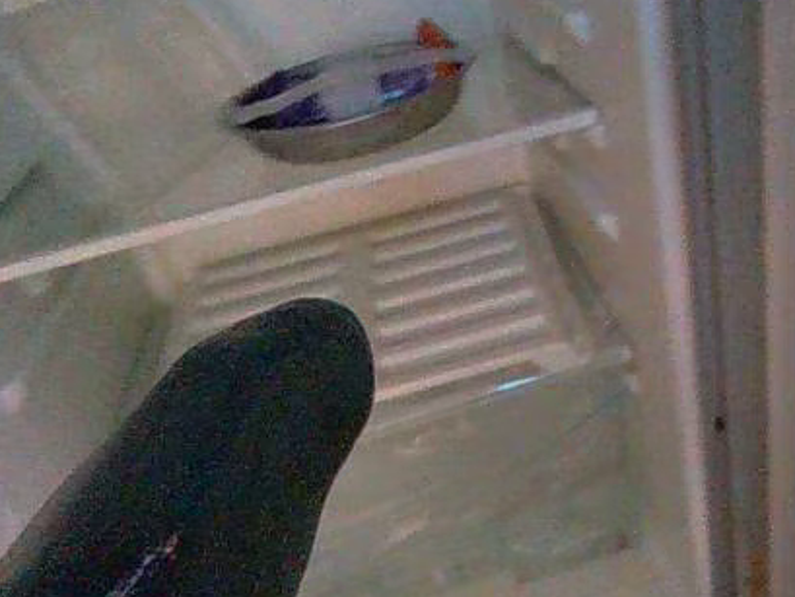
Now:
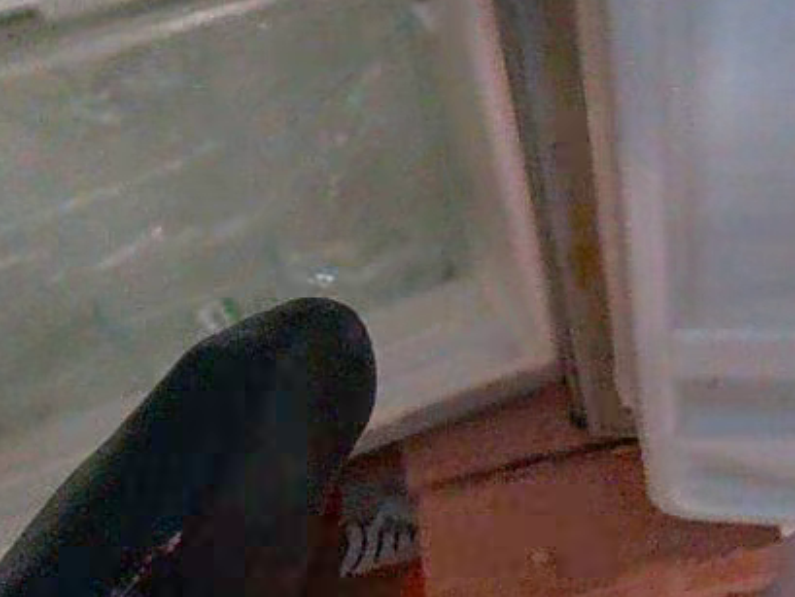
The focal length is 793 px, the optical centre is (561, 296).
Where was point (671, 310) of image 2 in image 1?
out of view
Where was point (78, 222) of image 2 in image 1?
[377, 516]
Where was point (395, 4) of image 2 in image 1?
[615, 378]
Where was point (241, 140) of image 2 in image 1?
[496, 463]
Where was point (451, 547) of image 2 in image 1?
out of view
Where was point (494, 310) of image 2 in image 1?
[661, 580]
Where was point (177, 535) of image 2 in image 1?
on the gripper
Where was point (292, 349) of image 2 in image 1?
on the gripper
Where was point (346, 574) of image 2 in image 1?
out of view
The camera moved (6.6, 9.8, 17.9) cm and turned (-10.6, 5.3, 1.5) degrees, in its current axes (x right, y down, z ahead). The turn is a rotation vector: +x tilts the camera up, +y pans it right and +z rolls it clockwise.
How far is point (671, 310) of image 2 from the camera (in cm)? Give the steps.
In image 1: out of view, so can't triangulate
Depth by eye ≈ 26.1 cm
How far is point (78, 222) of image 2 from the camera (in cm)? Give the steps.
In image 1: (377, 516)
Lens distortion: small
Without the rotation = (377, 516) rotated by (10.6, -5.3, -1.5) degrees = (309, 373)
Parallax in x = 309 - 78 = 231 px
Pixels from centre = 309 - 561 = -252 px
Depth = (focal length * move right - pixels from centre * move ahead) / parallax = (793 * 6.6 - (-252) * 17.9) / 231 = (5233.8 - (-4510.8)) / 231 = 9744.6 / 231 = 42.2 cm
